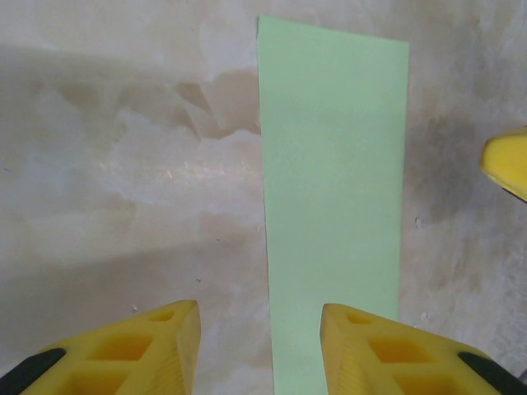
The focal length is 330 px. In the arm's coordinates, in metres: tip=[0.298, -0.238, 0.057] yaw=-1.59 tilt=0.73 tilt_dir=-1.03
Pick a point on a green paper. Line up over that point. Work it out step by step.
Green paper: at (333, 85)
Where the gripper would land: (195, 278)
Offset right in the image ≈ 0.072 m
Offset up in the image ≈ 0.084 m
Image right, in the arm's axes = (cos(yaw), sin(yaw)) = (cos(-1.59), sin(-1.59)) = (-0.019, -1.000)
Image up, in the arm's axes = (-sin(yaw), cos(yaw)) = (1.000, -0.019)
Move = offset right · image right + offset up · image up = 0.072 · (-0.019, -1.000) + 0.084 · (1.000, -0.019) = (0.083, -0.074) m
Goal = tip + move = (0.298, -0.238) + (0.083, -0.074) = (0.381, -0.312) m
Length of the move = √(0.083² + (-0.074)²) = 0.111 m
Lined up before moving (within 0.02 m)? 0.111 ≥ 0.02, so no
